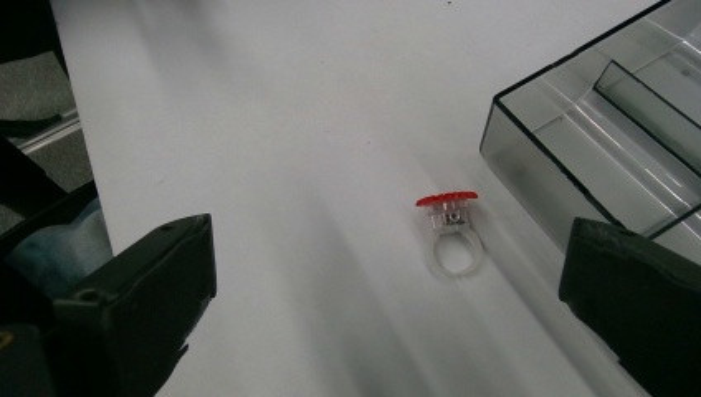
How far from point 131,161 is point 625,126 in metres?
0.24

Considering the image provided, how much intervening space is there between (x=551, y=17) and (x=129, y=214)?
238mm

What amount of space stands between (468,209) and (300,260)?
7.5 cm

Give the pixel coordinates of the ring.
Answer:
(450, 224)

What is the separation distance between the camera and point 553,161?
0.11 m

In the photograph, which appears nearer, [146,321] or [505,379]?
[146,321]

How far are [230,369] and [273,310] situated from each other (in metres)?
0.03

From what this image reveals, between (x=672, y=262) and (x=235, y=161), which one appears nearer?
(x=672, y=262)

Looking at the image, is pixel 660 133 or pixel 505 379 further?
pixel 660 133

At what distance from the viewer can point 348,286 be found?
0.481ft

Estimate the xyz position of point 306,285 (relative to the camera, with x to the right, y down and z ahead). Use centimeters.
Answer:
(-1.8, 3.6, 15.0)

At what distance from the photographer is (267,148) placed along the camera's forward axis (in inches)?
7.13

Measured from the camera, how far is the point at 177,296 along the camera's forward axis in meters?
0.07

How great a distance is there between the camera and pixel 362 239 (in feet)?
0.51

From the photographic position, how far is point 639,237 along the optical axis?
0.07 meters

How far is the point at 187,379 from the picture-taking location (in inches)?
5.61

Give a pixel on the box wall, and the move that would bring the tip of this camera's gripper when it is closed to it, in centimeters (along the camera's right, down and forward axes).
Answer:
(529,166), offset (5.3, -2.0, 1.0)

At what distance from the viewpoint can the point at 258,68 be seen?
0.671 feet

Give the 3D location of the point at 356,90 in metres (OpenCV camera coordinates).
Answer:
(0.004, -0.057, 0.187)
